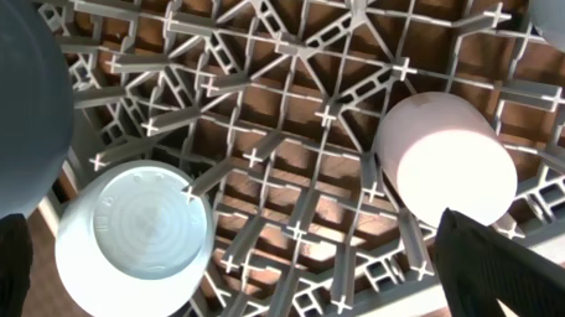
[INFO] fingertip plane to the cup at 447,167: 4.1 inches
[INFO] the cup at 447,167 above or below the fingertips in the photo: above
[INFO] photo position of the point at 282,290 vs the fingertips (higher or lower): lower
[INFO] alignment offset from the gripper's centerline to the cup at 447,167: 4.3 inches right / 1.9 inches down
